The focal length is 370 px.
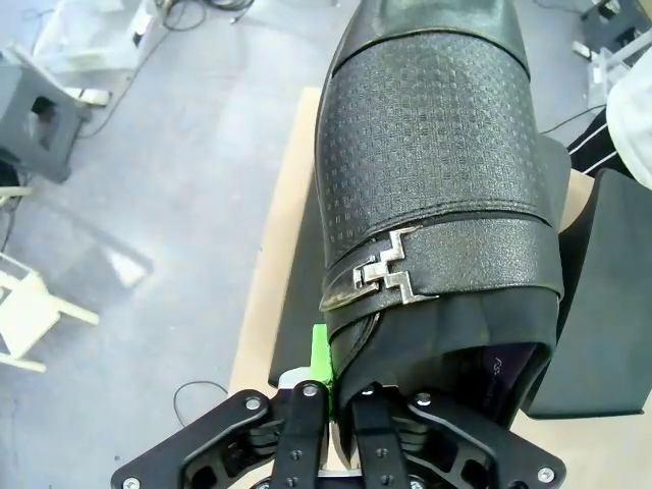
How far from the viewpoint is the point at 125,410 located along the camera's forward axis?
45.02 inches

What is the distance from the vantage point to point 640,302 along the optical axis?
0.939ft

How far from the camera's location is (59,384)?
1133mm

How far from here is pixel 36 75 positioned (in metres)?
0.886

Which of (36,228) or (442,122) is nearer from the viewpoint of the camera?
(442,122)

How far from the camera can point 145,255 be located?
1.216 metres

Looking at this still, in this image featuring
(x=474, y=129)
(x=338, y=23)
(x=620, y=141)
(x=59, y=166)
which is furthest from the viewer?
(x=338, y=23)

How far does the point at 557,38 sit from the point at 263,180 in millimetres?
1731

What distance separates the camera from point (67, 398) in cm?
112.9

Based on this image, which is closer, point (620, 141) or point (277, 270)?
point (277, 270)

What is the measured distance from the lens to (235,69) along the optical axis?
132.1 cm

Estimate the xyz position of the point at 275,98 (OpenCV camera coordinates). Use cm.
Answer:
(-19.3, -57.0, 131.3)

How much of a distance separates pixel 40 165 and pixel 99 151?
0.856ft

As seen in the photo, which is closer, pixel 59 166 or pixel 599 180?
pixel 599 180

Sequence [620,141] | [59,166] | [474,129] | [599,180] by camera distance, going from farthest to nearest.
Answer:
[59,166] > [620,141] > [599,180] > [474,129]

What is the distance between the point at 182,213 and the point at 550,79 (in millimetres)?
1762

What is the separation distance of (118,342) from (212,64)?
1.141 meters

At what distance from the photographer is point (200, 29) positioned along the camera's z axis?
1.335 m

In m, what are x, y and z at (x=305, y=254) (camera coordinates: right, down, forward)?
(-0.016, 0.004, 0.275)

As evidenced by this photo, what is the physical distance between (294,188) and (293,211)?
0.075 feet

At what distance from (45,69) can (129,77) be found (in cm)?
50.6

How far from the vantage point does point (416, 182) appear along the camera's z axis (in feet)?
0.320

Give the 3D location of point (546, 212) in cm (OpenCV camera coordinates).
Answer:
(6.6, -1.1, 9.7)
